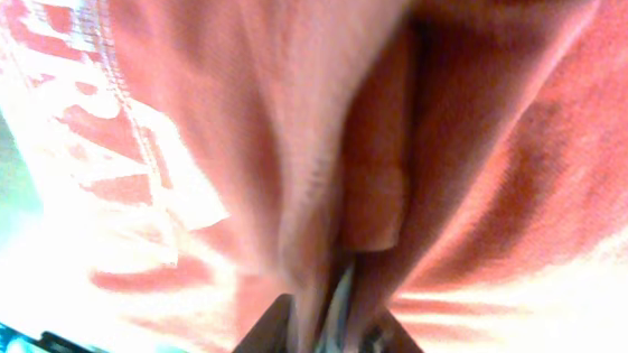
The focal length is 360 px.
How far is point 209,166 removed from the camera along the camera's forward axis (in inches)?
5.95

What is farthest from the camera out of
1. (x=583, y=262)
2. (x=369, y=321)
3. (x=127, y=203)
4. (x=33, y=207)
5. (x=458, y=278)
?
(x=33, y=207)

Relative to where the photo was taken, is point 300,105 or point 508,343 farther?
point 508,343

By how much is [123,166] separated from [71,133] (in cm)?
3.3

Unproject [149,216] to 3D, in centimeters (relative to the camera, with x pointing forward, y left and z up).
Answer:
(19.1, 8.5, -2.1)

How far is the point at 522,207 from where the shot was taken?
0.356ft

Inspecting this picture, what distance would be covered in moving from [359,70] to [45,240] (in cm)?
31.0

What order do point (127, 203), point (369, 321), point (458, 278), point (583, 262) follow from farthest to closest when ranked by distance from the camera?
point (127, 203)
point (458, 278)
point (583, 262)
point (369, 321)

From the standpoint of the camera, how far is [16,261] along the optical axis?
0.355m

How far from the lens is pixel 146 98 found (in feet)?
0.488

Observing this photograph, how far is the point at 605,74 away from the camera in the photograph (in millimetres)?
82

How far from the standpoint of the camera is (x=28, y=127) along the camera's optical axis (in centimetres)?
19.7

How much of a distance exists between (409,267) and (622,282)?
6.4 centimetres

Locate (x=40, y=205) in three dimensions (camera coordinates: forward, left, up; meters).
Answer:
(0.263, 0.194, -0.021)

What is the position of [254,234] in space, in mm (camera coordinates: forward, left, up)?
(156, 25, -25)

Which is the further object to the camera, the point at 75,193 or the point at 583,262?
the point at 75,193

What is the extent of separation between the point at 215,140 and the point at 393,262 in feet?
0.264

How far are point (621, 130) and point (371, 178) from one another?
0.066m

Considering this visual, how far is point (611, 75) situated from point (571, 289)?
0.071m

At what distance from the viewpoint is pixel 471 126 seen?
98 mm

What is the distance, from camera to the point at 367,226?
0.117m

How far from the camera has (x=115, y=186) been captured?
0.191 m

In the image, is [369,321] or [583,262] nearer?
[369,321]
